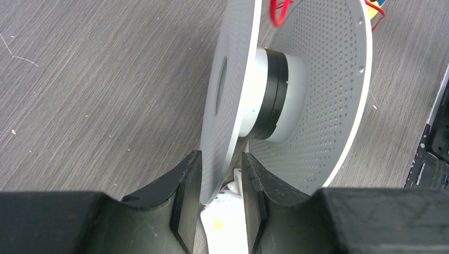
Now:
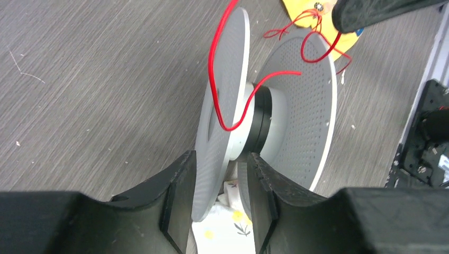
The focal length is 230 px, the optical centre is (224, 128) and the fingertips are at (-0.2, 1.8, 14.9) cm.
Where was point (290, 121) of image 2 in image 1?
[310, 90]
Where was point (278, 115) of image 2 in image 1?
[296, 83]
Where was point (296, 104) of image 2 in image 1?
[316, 69]
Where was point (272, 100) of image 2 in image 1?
[289, 67]
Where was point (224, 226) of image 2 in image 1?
[234, 216]
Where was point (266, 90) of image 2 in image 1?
[280, 54]
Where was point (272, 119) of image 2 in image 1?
[289, 89]
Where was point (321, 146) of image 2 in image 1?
[350, 119]
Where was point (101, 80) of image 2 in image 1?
[98, 62]
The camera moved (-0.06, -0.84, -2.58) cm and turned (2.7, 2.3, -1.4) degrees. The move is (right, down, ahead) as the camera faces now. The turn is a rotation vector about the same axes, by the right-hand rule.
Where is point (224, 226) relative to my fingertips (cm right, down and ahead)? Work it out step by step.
Same point in image 1: (234, 216)
Lens distortion: small
Without the rotation = (234, 216) rotated by (-2.7, -2.3, 1.4) degrees = (223, 229)
Parallax in y = 229 - 226 = 3 px, too small to triangulate
Estimated depth ≈ 28.6 cm
Right of the camera = (x - centre x) * depth / focal length = (224 - 224) * 28.6 / 230 = 0.0 cm
Down from the camera = (y - centre y) * depth / focal length = (226 - 128) * 28.6 / 230 = 12.2 cm
From the fingertips = (right, down, depth) - fingertips = (0.0, 12.2, 28.6) - (-0.2, 1.8, 14.9) = (0.2, 10.4, 13.7) cm
Between the fingers? no
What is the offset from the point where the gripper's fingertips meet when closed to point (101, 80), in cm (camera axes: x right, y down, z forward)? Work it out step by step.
Same point in image 1: (98, 62)
Lens distortion: small
Without the rotation = (98, 62) rotated by (-2.7, -2.3, 1.4) degrees = (89, 69)
Parallax in x = 89 - 101 = -12 px
Pixels from centre = 89 - 224 = -135 px
Depth = (focal length * move right - pixels from centre * move ahead) / parallax = (230 * (-0.06) - (-135) * (-2.58)) / (-12) = (-13.8 - 348.3) / (-12) = -362.1 / (-12) = 30.2 cm
Right of the camera ≈ -16.3 cm
Down from the camera ≈ -6.4 cm
From the fingertips = (right, down, depth) - fingertips = (-16.3, -6.4, 30.2) - (-0.2, 1.8, 14.9) = (-16.1, -8.2, 15.3) cm
Between the fingers? no
